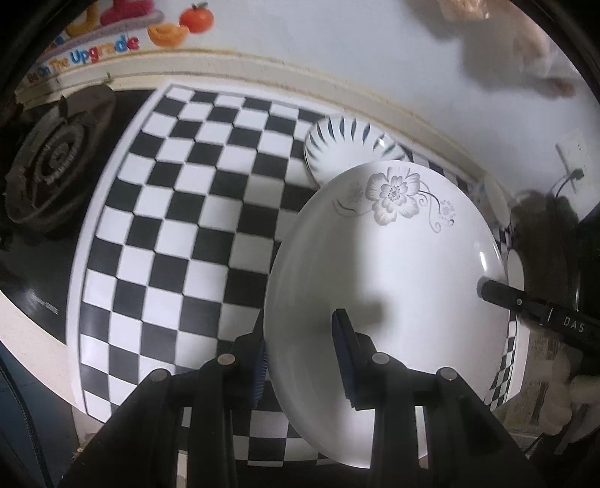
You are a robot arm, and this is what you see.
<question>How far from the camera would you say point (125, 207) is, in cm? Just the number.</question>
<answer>23.2</answer>
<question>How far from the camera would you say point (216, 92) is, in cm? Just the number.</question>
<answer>29.3</answer>
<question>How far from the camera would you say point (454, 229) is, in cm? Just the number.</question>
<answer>19.3</answer>
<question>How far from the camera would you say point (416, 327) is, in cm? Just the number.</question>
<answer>18.1</answer>
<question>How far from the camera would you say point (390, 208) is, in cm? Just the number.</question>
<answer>17.3</answer>
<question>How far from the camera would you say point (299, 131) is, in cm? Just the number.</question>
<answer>32.1</answer>
